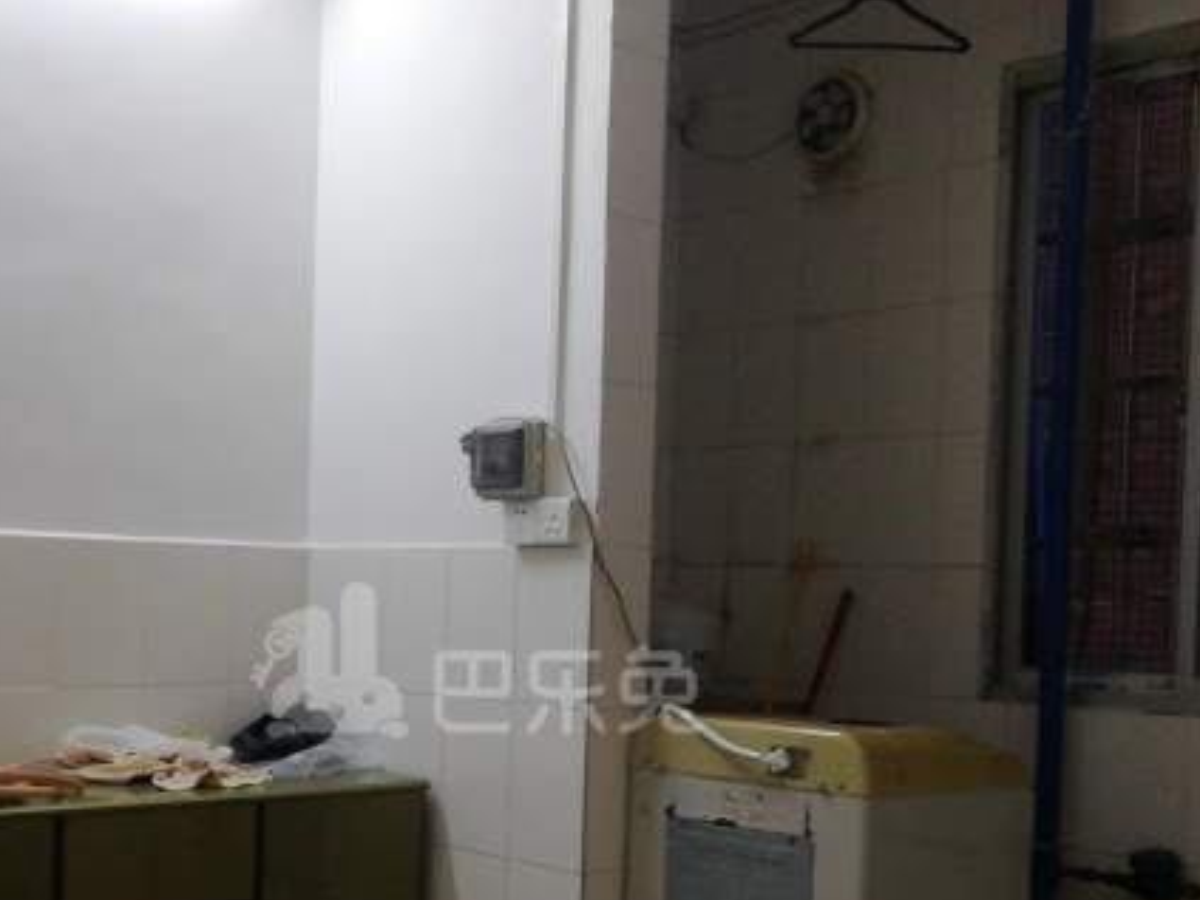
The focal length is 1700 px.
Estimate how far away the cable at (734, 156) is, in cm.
433.6
